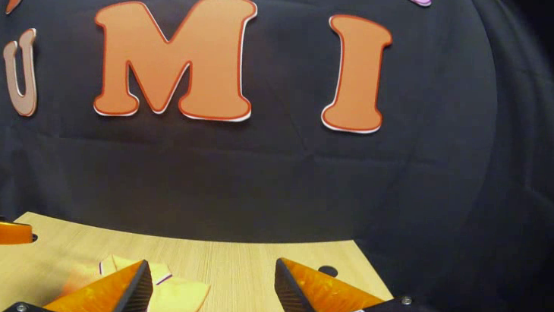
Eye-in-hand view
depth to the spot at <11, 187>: 0.407 metres
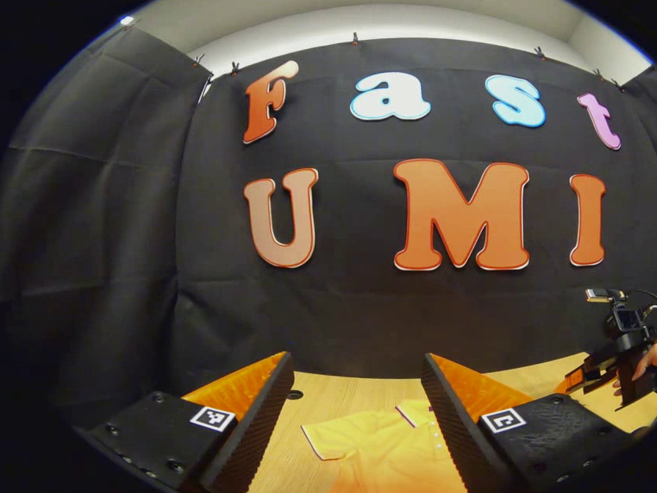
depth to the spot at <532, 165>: 0.489 metres
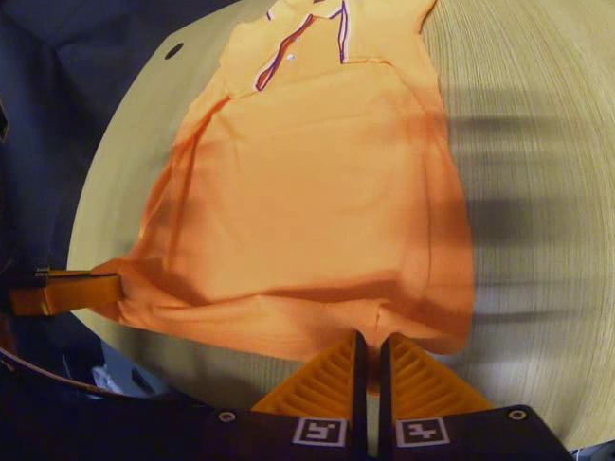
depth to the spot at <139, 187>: 0.357 metres
